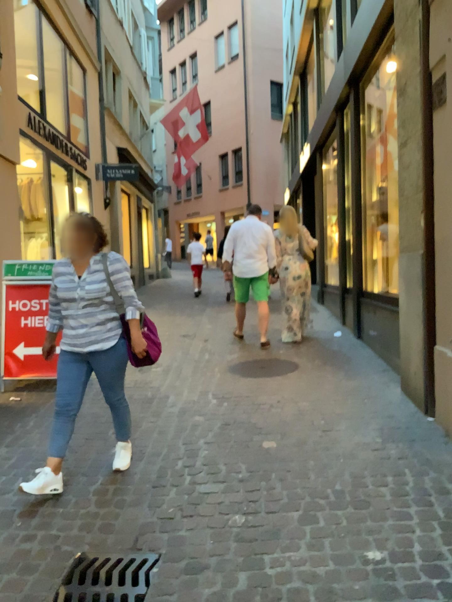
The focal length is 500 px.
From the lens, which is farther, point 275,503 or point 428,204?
point 428,204

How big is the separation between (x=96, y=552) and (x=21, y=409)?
2157 mm

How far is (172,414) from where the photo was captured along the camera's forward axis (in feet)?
12.9

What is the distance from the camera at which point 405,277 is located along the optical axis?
363cm

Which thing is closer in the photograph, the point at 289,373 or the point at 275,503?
the point at 275,503

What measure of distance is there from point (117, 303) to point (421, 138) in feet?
7.38

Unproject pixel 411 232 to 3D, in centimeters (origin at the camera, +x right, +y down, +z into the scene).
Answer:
(130, -43, 351)

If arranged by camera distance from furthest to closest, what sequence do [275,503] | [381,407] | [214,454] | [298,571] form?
1. [381,407]
2. [214,454]
3. [275,503]
4. [298,571]

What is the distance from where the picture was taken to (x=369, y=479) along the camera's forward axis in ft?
8.95

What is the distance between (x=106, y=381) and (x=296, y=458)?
124 cm

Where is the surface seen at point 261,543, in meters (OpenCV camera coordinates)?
(0.16, 1.10, 2.22)

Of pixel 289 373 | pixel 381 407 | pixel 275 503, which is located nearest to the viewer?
pixel 275 503

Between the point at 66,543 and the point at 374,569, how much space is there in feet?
4.49

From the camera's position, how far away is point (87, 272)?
2848mm

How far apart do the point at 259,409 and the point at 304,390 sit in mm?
594

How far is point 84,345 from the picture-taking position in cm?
285

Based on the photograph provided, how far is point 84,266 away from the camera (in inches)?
113

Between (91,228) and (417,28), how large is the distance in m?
2.41

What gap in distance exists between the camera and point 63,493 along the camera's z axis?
2.75 metres

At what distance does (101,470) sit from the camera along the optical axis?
3021mm

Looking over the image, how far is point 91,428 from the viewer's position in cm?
366

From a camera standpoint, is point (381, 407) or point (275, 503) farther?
point (381, 407)

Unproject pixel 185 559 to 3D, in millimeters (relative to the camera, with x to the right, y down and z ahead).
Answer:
(-167, 1138, 2158)
